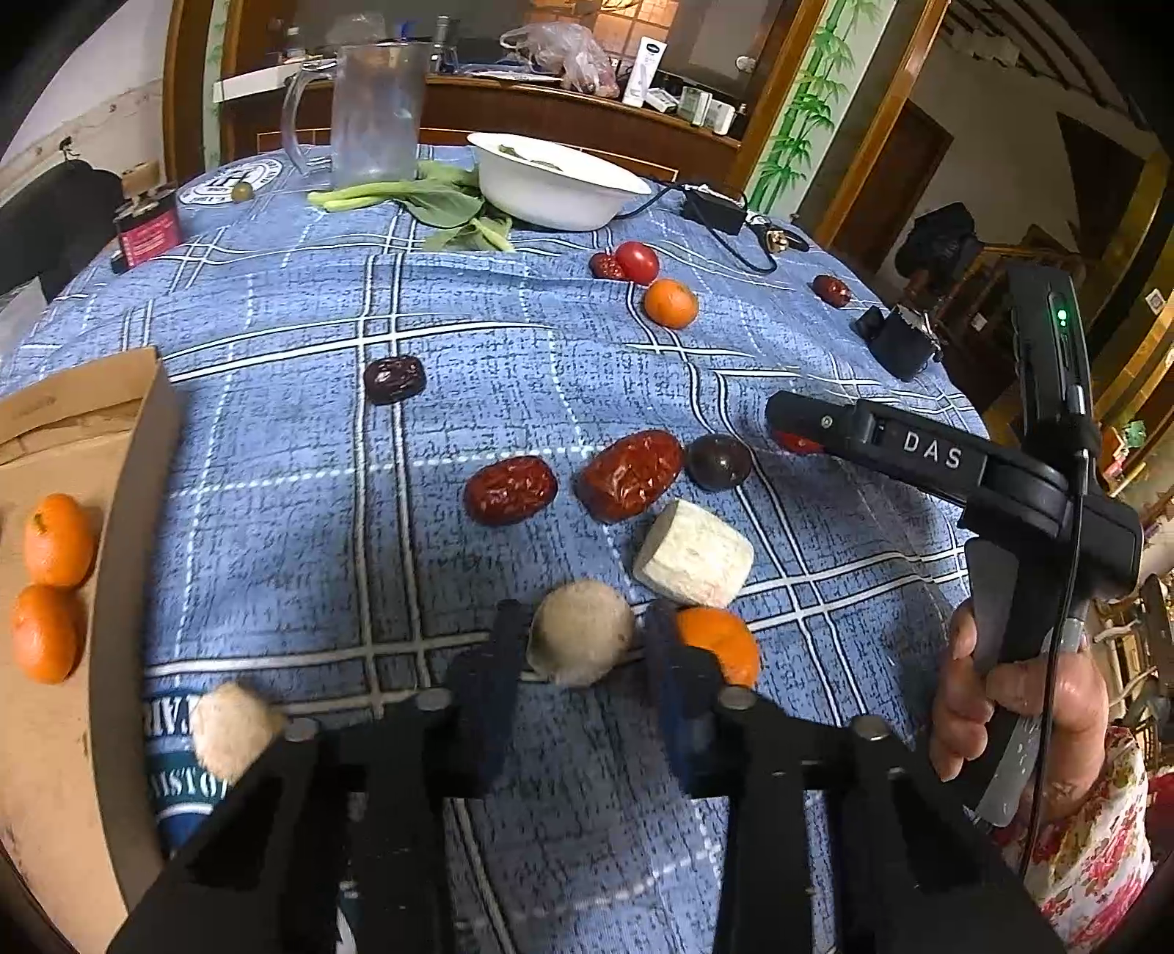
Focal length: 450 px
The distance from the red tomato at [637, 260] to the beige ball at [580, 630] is 25 centimetres.
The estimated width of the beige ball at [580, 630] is 3 centimetres.
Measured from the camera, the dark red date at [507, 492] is 15 centimetres away.
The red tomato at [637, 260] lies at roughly 27 centimetres from the camera.
